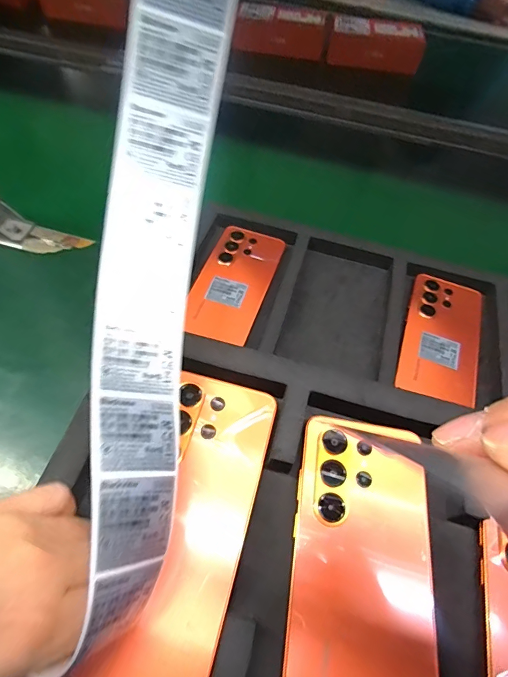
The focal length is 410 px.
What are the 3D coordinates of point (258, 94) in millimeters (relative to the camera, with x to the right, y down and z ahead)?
(8, -443, 739)

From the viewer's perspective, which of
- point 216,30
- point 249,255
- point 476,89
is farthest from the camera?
point 476,89

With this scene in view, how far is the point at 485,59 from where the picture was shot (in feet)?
3.14

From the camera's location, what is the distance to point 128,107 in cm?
20.2

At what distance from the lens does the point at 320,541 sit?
23.3 centimetres

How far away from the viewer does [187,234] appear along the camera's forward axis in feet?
0.72

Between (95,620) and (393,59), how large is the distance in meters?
1.01

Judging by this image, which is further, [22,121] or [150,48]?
[22,121]

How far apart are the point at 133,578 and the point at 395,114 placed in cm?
83.5

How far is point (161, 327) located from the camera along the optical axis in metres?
0.21

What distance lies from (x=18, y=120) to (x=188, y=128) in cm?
94.9

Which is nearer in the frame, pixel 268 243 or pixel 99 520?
pixel 99 520

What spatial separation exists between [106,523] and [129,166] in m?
0.17

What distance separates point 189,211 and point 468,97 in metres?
1.15

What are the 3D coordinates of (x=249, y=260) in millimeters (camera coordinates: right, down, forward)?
(-5, -90, 472)

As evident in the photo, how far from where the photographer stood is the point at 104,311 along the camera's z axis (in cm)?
20.0

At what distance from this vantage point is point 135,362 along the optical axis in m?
0.20

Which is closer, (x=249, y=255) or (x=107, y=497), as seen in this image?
(x=107, y=497)

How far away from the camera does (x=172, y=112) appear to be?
207mm

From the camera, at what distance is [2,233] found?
493mm

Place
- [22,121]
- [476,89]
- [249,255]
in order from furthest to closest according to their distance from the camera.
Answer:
[476,89] → [22,121] → [249,255]

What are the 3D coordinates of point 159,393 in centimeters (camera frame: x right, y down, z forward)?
(-4.8, 2.8, 20.7)

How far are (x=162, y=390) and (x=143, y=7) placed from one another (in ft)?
0.59
